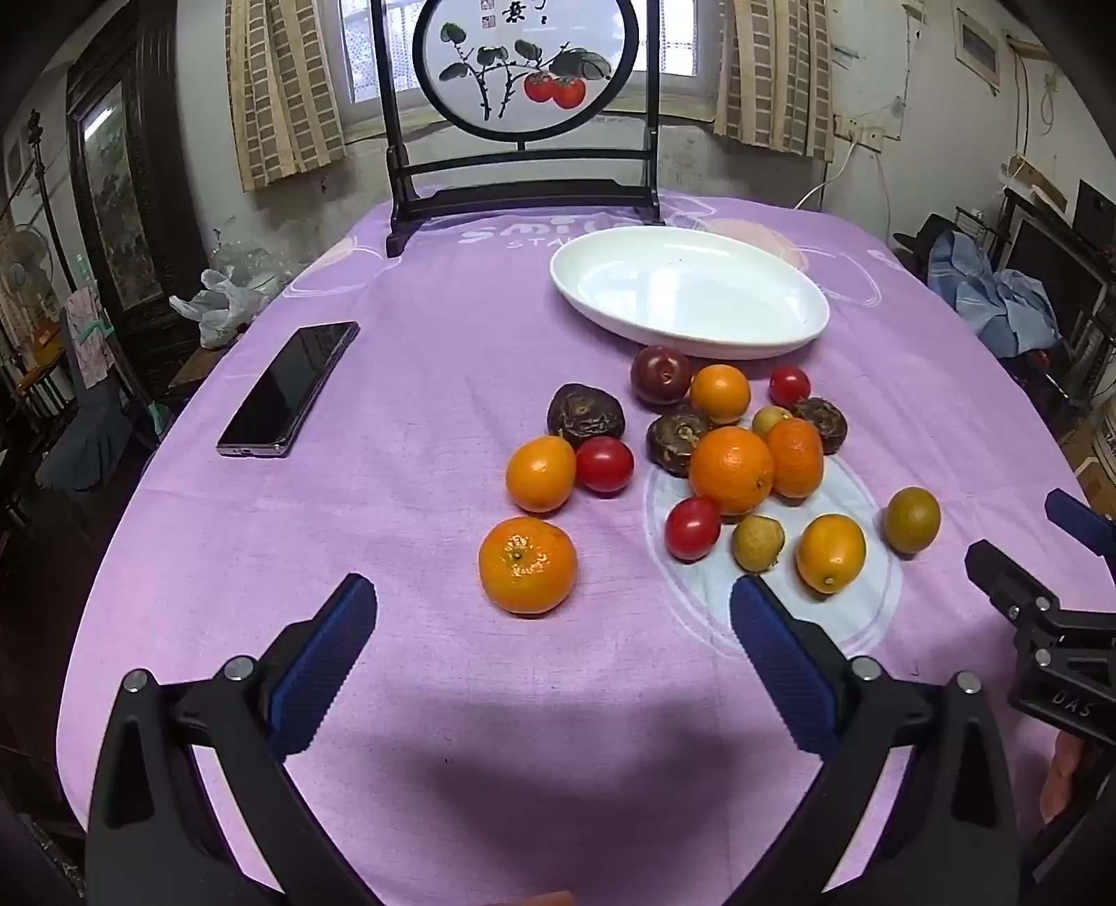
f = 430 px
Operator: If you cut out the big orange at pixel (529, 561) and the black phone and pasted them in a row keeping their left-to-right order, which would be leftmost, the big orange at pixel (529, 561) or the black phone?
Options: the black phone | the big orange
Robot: the black phone
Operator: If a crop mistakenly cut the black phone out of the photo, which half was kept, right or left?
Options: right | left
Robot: right
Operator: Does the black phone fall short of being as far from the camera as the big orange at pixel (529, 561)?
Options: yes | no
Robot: no
